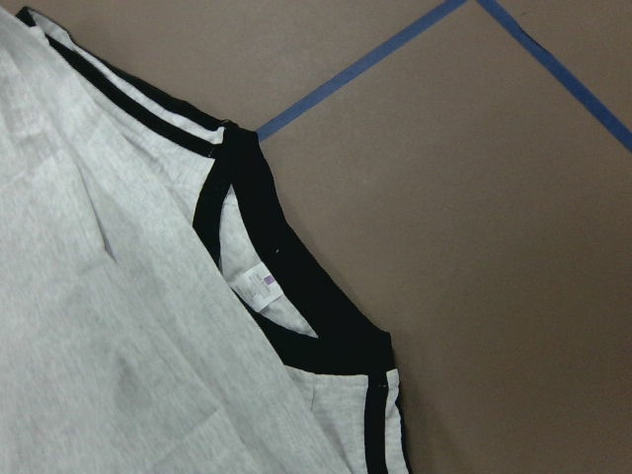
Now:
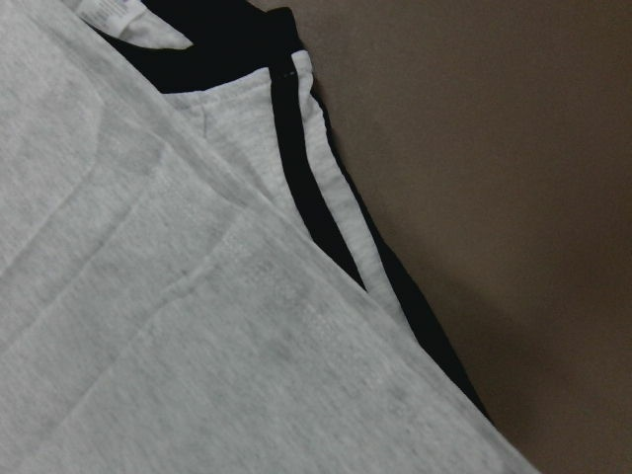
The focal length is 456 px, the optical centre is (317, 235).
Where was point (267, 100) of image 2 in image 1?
[362, 397]
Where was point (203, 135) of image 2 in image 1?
[311, 408]
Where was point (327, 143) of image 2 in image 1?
[400, 447]
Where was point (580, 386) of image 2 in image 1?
out of view
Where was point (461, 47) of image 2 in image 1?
[509, 391]
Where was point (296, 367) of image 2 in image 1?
out of view
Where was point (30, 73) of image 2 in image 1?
[191, 323]
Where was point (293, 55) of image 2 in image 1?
[388, 373]
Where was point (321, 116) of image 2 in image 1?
[399, 421]
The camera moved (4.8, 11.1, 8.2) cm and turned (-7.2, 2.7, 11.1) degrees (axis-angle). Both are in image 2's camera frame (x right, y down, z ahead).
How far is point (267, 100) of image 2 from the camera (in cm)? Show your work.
Match in image 1: (362, 397)
Lens distortion: small
Without the rotation = (362, 397) rotated by (7.2, -2.7, -11.1) degrees = (363, 326)
Shift in y = 326 - 100 = 226 px
Pixels from centre = 326 - 235 = 91 px
Depth = (focal length · move down - pixels from centre · move ahead) / shift = (456 · 11.1 - 91 · 8.2) / 226 = (5061.6 - 746.2) / 226 = 4315.4 / 226 = 19.1 cm
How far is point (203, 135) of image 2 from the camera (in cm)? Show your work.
Match in image 1: (311, 408)
Lens distortion: small
Without the rotation = (311, 408) rotated by (7.2, -2.7, -11.1) degrees = (317, 346)
Shift in y = 346 - 135 = 211 px
Pixels from centre = 346 - 235 = 111 px
Depth = (focal length · move down - pixels from centre · move ahead) / shift = (456 · 11.1 - 111 · 8.2) / 211 = (5061.6 - 910.2) / 211 = 4151.4 / 211 = 19.7 cm
